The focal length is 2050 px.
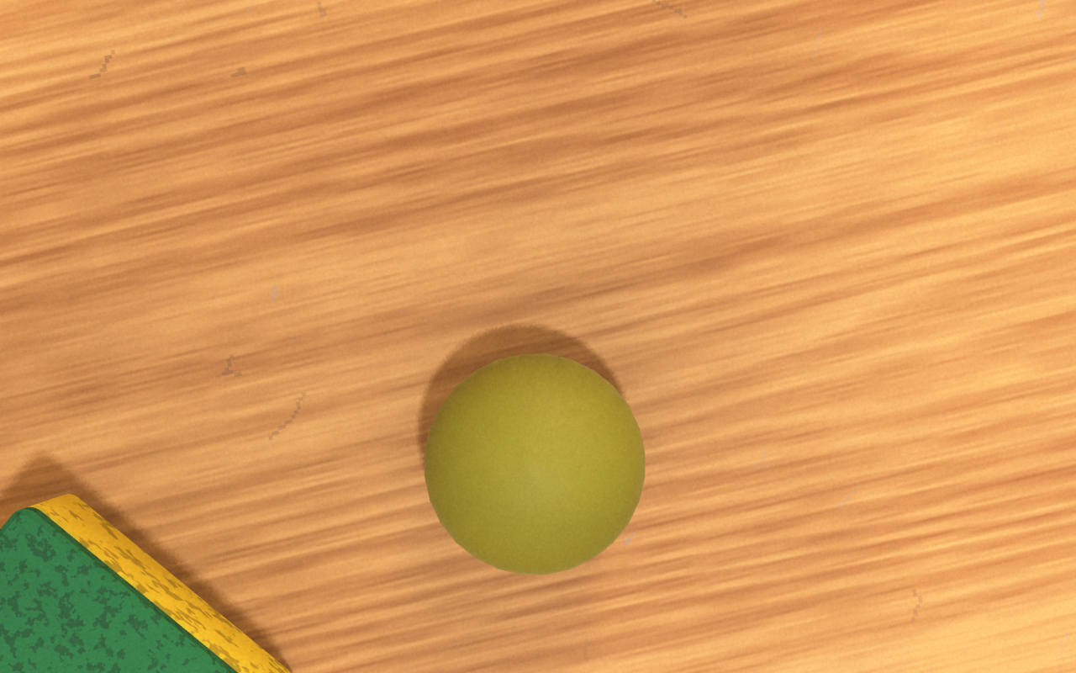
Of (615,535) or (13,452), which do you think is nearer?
(615,535)

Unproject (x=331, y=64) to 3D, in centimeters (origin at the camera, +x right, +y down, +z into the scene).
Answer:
(-3.9, -5.2, 38.9)

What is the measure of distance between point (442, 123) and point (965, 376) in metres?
0.110

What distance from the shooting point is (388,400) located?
390 mm

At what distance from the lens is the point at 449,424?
0.359 meters

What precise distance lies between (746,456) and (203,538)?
0.343 feet

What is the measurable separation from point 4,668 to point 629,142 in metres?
0.148

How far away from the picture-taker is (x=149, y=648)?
0.353 meters

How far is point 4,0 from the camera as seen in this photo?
0.389 meters

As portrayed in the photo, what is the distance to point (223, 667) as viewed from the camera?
1.162 feet

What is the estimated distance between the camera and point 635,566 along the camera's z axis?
39.0cm

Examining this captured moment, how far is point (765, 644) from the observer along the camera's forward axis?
1.278 feet

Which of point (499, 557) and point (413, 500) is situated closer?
point (499, 557)

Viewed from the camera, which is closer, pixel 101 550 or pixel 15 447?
pixel 101 550

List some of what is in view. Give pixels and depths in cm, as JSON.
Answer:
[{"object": "ball", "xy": [535, 463], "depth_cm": 35.0}]

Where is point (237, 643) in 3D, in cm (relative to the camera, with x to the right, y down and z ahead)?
(-5.5, 5.6, 37.6)

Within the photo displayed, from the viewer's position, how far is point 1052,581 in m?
0.390

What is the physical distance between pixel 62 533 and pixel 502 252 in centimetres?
9.7
